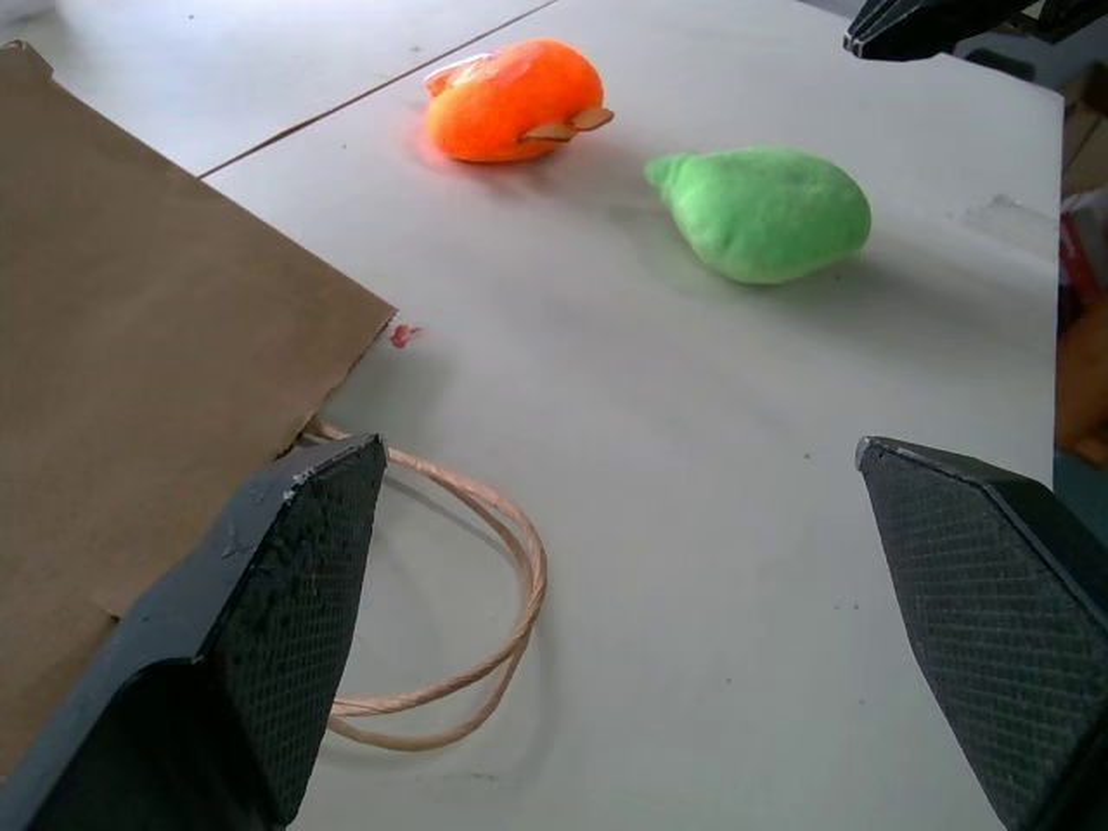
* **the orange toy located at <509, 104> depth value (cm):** 32.9
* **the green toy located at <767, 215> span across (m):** 0.089
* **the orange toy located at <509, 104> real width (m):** 0.053
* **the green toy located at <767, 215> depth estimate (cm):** 29.9
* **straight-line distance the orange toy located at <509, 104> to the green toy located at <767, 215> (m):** 0.134
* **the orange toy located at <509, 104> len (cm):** 9.1
